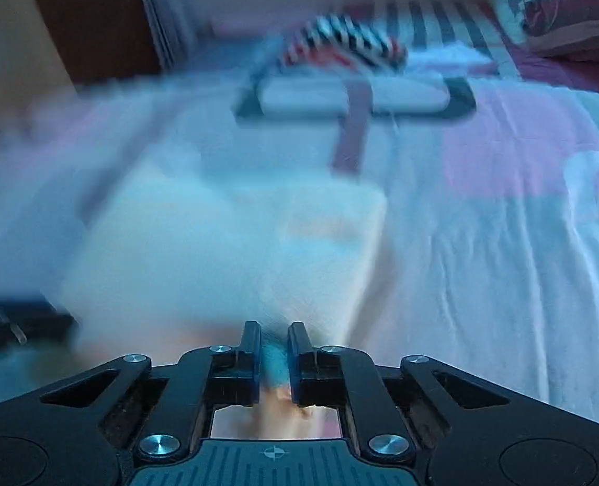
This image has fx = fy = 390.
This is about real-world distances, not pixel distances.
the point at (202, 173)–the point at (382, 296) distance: 0.197 m.
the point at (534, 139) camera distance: 0.283 m.
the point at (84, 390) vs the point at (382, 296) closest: The point at (84, 390).
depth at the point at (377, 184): 0.278 m.
